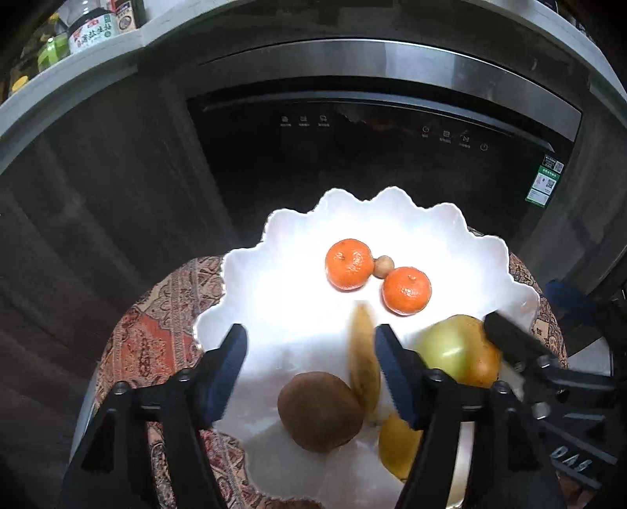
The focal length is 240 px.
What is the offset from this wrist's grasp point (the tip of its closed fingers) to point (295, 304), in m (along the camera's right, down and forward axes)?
(-0.014, 0.001, 0.095)

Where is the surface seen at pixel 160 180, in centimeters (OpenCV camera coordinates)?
(-26.6, -15.3, 34.9)

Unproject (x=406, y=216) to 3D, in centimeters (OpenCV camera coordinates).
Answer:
(9.9, -5.1, 23.1)

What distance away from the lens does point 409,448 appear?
107 mm

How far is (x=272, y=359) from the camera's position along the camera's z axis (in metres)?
0.192

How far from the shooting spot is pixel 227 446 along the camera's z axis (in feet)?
0.535

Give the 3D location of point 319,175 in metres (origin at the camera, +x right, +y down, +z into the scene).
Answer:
(0.014, -0.142, 0.360)

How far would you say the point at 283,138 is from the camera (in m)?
0.320

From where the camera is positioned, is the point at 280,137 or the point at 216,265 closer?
the point at 216,265

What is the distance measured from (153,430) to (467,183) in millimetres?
498

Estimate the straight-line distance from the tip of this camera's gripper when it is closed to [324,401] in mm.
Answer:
55

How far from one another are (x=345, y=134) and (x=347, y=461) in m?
0.361

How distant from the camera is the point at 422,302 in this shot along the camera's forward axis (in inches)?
7.79

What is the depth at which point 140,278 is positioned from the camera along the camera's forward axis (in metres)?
0.350

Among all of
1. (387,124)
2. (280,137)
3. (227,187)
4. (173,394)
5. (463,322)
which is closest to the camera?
(173,394)

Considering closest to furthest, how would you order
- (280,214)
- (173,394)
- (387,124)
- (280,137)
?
1. (173,394)
2. (280,214)
3. (387,124)
4. (280,137)

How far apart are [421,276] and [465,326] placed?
0.061 meters

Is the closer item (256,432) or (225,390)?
(225,390)

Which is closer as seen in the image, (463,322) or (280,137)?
(463,322)

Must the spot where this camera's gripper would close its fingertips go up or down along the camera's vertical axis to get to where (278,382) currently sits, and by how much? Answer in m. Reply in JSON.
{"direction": "down", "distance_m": 0.061}

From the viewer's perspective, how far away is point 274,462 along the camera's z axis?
121 millimetres

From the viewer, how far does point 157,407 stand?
0.197 feet

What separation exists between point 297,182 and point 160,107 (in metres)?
0.289

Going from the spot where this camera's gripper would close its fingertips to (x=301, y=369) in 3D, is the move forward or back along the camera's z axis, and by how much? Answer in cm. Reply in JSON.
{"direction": "forward", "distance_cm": 6.6}

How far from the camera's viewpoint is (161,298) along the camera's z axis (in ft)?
0.875

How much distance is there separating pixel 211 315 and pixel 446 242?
0.228 meters

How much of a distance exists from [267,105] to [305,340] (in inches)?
12.01
